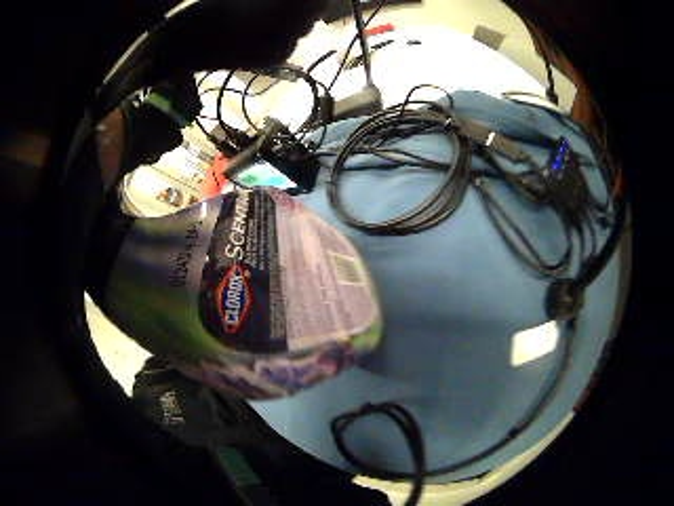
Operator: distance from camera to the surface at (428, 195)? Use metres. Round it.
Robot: approximately 0.14 m
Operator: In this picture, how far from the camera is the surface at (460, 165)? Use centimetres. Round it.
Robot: approximately 11 cm
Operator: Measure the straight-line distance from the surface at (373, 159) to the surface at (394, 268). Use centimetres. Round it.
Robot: approximately 13 cm
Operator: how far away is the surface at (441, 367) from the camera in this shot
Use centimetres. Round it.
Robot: approximately 9 cm
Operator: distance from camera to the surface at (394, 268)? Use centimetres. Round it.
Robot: approximately 14 cm
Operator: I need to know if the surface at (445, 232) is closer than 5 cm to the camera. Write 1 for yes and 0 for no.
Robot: 0
